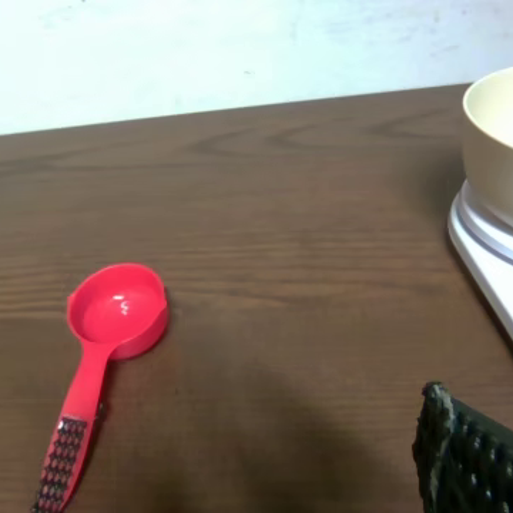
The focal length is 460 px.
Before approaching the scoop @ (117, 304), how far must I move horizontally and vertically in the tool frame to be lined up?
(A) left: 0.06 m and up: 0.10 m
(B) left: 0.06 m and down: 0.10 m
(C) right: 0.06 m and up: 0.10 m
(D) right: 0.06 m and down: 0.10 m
B
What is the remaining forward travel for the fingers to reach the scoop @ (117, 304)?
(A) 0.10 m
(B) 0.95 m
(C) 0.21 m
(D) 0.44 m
C
